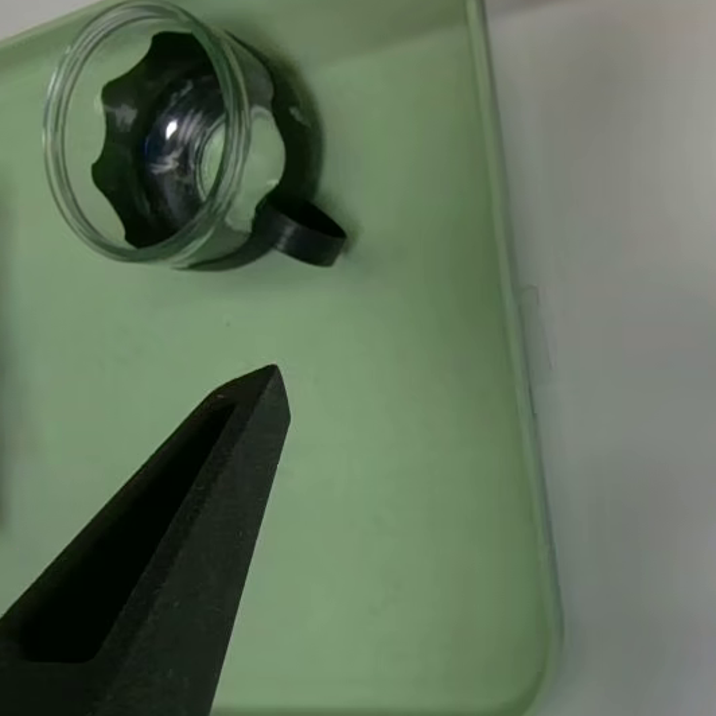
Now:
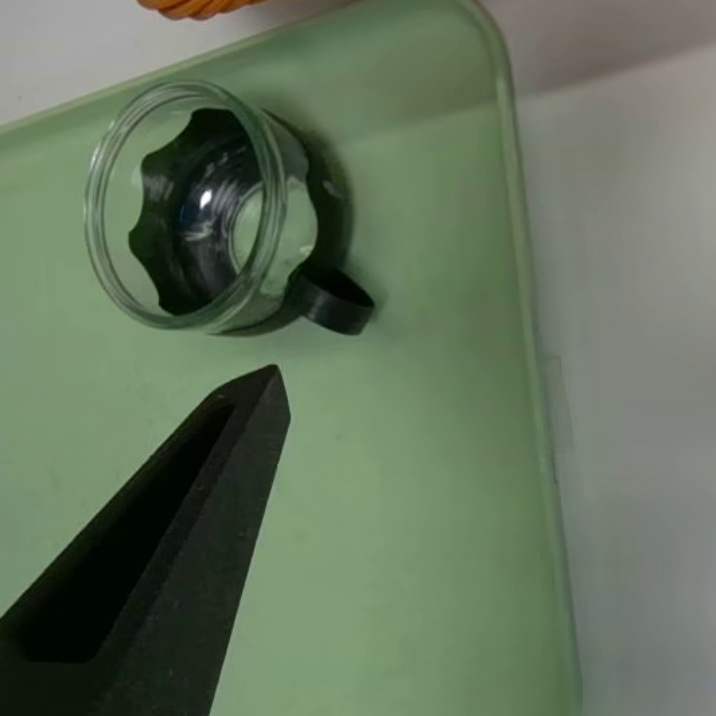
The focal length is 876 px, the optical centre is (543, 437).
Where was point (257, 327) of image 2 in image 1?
[225, 261]
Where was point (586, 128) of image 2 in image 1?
[561, 48]
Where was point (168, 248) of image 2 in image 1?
[134, 180]
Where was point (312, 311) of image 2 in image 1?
[281, 242]
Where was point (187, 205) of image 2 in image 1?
[152, 135]
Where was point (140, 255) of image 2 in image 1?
[104, 187]
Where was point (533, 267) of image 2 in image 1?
[509, 195]
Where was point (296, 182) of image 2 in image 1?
[261, 110]
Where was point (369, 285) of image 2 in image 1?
[340, 217]
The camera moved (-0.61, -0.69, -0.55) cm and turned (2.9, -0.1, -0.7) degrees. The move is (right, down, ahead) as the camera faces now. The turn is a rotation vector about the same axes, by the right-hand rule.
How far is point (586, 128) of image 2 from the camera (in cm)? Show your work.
Match in image 1: (561, 48)
Lens distortion: small
With the camera's turn undone = (561, 48) rotated by (-2.9, 0.1, 0.7) degrees = (567, 100)
Parallax in y = 100 - 128 = -28 px
Pixels from centre = 100 - 437 = -337 px
Depth = (focal length * move down - pixels from centre * move ahead) / parallax = (876 * (-0.69) - (-337) * (-0.55)) / (-28) = (-604.44 - 185.35) / (-28) = -789.79 / (-28) = 28.2 cm
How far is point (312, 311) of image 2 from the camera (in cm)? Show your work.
Match in image 1: (281, 242)
Lens distortion: small
With the camera's turn undone = (281, 242) rotated by (-2.9, 0.1, 0.7) degrees = (287, 285)
Parallax in y = 285 - 311 = -26 px
Pixels from centre = 285 - 437 = -152 px
Depth = (focal length * move down - pixels from centre * move ahead) / parallax = (876 * (-0.69) - (-152) * (-0.55)) / (-26) = (-604.44 - 83.6) / (-26) = -688.04 / (-26) = 26.5 cm
